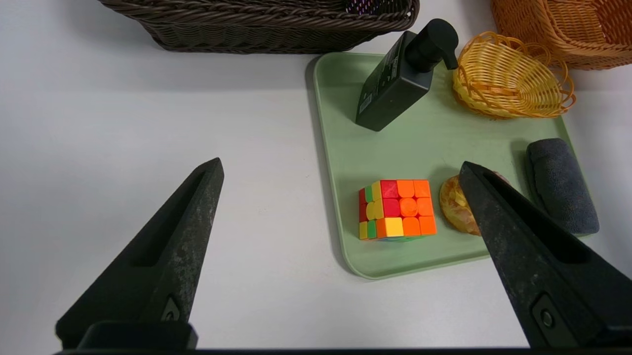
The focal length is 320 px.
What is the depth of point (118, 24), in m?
0.34
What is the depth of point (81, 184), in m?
0.29
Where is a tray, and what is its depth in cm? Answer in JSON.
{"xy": [440, 136], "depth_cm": 41.0}
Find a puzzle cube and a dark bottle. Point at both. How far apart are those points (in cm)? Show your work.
Puzzle cube: pixel (396, 200), depth ~ 30.4 cm
Dark bottle: pixel (396, 87), depth ~ 29.7 cm
Offset across the image ~ 10.6 cm
Depth offset = 30.4 - 29.7 = 0.7 cm
Straight-line distance = sqrt(offset across the image**2 + depth offset**2) = sqrt(10.6**2 + 0.7**2) = 10.6 cm
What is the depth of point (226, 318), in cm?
29.0
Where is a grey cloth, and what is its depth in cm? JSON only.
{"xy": [556, 179], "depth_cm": 39.2}
